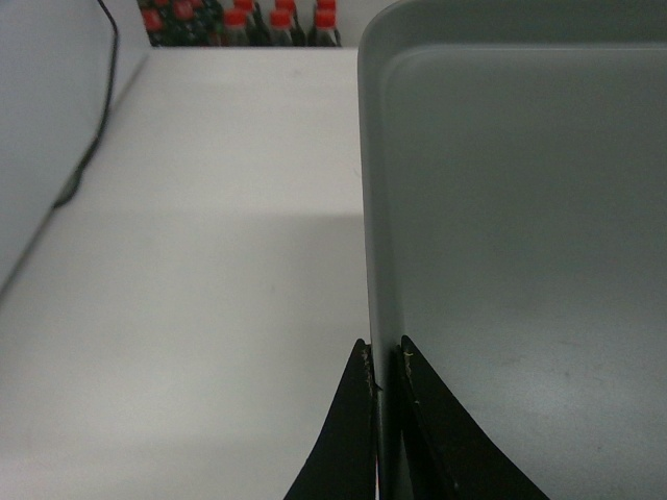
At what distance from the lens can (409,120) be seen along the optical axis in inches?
5.74

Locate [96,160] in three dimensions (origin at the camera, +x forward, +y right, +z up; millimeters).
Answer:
(333, -194, 77)

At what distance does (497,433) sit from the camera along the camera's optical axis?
95mm

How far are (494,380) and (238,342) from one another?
182 mm

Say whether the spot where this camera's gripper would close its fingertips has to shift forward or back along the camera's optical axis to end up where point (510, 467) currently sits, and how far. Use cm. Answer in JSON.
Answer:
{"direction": "back", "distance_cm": 3.7}

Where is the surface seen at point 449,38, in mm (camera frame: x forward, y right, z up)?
(163, 42, 86)

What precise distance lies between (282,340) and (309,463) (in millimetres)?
192

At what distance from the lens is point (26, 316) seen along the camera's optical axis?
0.867ft

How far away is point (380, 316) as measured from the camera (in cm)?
10.3

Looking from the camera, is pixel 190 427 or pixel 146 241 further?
pixel 146 241

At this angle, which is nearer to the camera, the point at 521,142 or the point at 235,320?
the point at 521,142

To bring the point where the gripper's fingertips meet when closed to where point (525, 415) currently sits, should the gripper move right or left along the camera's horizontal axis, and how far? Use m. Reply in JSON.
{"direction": "right", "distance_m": 0.034}

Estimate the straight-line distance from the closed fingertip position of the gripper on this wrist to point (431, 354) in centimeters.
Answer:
1.4

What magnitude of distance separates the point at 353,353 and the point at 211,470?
16.4cm

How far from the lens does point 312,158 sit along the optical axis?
0.343 meters

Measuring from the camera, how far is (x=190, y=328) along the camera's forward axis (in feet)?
0.851

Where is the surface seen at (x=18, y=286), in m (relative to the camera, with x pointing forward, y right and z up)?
(0.277, -0.213, -0.019)

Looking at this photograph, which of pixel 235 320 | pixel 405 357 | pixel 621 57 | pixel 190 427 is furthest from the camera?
pixel 235 320

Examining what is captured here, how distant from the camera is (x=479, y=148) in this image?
0.140m

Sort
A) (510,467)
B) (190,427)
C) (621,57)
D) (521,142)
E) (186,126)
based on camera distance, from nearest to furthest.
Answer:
(510,467), (521,142), (621,57), (190,427), (186,126)

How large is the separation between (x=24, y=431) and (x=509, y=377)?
0.249 meters

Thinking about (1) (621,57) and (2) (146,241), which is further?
(2) (146,241)

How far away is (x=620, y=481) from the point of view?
9.1 cm

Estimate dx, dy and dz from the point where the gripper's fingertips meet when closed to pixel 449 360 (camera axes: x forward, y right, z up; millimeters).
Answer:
(3, 18, -3)

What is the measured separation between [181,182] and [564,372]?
0.287m

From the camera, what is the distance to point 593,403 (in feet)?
0.327

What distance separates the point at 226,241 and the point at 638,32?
23.1 centimetres
